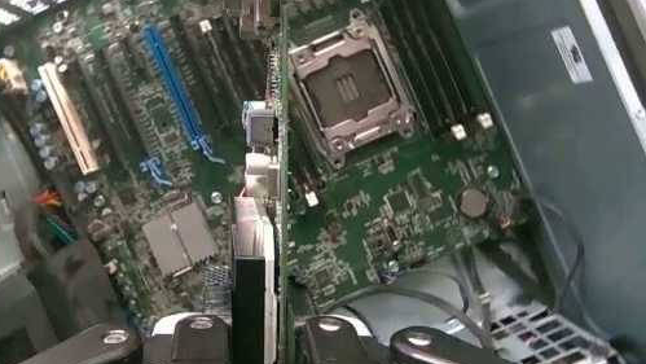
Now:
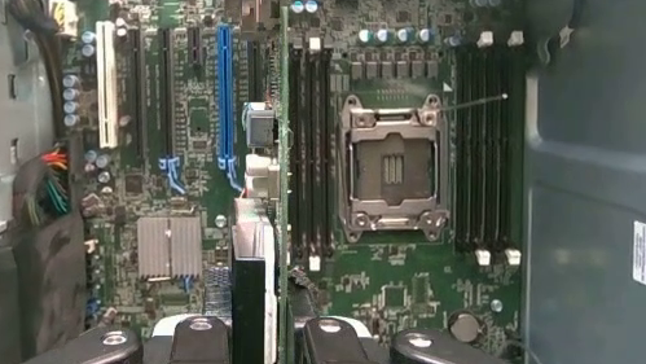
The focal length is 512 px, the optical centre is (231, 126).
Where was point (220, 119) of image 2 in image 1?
[179, 108]
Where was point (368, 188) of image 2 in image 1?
[332, 114]
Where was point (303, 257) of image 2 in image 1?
[299, 197]
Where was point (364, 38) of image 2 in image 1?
out of view
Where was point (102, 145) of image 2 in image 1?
[85, 172]
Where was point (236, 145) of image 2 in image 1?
[202, 126]
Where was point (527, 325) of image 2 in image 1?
[527, 177]
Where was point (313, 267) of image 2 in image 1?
[312, 202]
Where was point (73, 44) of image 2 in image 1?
[27, 97]
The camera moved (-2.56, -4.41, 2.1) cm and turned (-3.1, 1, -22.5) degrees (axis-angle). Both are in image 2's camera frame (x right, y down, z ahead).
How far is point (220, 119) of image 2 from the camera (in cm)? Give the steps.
Same point in image 1: (179, 108)
Lens distortion: small
With the camera's turn undone = (179, 108) rotated by (3.1, -1, 22.5) degrees = (186, 60)
Shift in y = 60 - 119 = -59 px
Pixels from centre = 60 - 126 = -66 px
Depth = (focal length · move down - pixels from centre · move ahead) / shift = (512 · (-4.41) - (-66) · 2.1) / (-59) = (-2257.92 - (-138.6)) / (-59) = -2119.32 / (-59) = 35.9 cm
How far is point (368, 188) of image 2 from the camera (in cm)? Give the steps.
Same point in image 1: (332, 114)
Lens distortion: small
With the camera's turn undone = (332, 114) rotated by (3.1, -1, 22.5) degrees = (325, 125)
Shift in y = 125 - 188 = -63 px
Pixels from centre = 125 - 126 = -1 px
Depth = (focal length · move down - pixels from centre · move ahead) / shift = (512 · (-4.41) - (-1) · 2.1) / (-63) = (-2257.92 - (-2.1)) / (-63) = -2255.82 / (-63) = 35.8 cm
